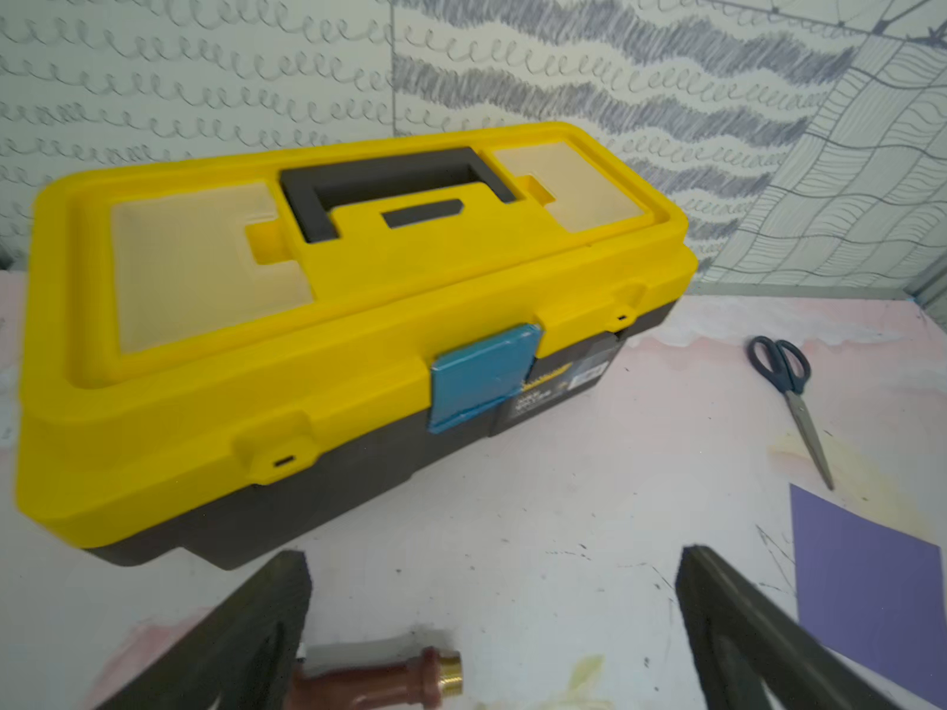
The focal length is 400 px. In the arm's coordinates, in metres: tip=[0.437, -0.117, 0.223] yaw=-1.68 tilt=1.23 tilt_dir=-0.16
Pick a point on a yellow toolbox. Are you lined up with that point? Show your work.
Yellow toolbox: at (305, 316)
Going straight down, the gripper lands at: (449, 672)
Gap right in the image ≈ -0.077 m
Gap up in the image ≈ 0.094 m
Image right, in the arm's axes = (cos(yaw), sin(yaw)) = (cos(-1.68), sin(-1.68)) = (-0.109, -0.994)
Image up, in the arm's axes = (-sin(yaw), cos(yaw)) = (0.994, -0.109)
Move = gap right · image right + gap up · image up = -0.077 · (-0.109, -0.994) + 0.094 · (0.994, -0.109) = (0.102, 0.066) m
New position = tip + move = (0.437, -0.117) + (0.102, 0.066) = (0.539, -0.051) m
Length of the move = √(0.102² + 0.066²) = 0.121 m
Lined up (within 0.02 m)? 0.121 ≥ 0.02, so no
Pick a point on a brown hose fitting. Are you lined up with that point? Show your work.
Brown hose fitting: at (415, 681)
Going straight down, the gripper lands at: (449, 672)
Gap right in the image ≈ -0.019 m
Gap up in the image ≈ -0.004 m
Image right, in the arm's axes = (cos(yaw), sin(yaw)) = (cos(-1.68), sin(-1.68)) = (-0.109, -0.994)
Image up, in the arm's axes = (-sin(yaw), cos(yaw)) = (0.994, -0.109)
Move = gap right · image right + gap up · image up = -0.019 · (-0.109, -0.994) + (-0.004) · (0.994, -0.109) = (-0.002, 0.019) m
New position = tip + move = (0.437, -0.117) + (-0.002, 0.019) = (0.435, -0.098) m
Length of the move = √((-0.002)² + 0.019²) = 0.019 m
Lined up (within 0.02 m)? 0.019 < 0.02, so yes
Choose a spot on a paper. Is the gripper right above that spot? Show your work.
Paper: at (869, 573)
Going straight down, the gripper lands at: (449, 672)
Gap right in the image ≈ 0.347 m
Gap up in the image ≈ 0.068 m
Image right, in the arm's axes = (cos(yaw), sin(yaw)) = (cos(-1.68), sin(-1.68)) = (-0.109, -0.994)
Image up, in the arm's axes = (-sin(yaw), cos(yaw)) = (0.994, -0.109)
Move = gap right · image right + gap up · image up = 0.347 · (-0.109, -0.994) + 0.068 · (0.994, -0.109) = (0.030, -0.352) m
New position = tip + move = (0.437, -0.117) + (0.030, -0.352) = (0.467, -0.469) m
Length of the move = √(0.030² + (-0.352)²) = 0.353 m
Lined up (within 0.02 m)? 0.353 ≥ 0.02, so no
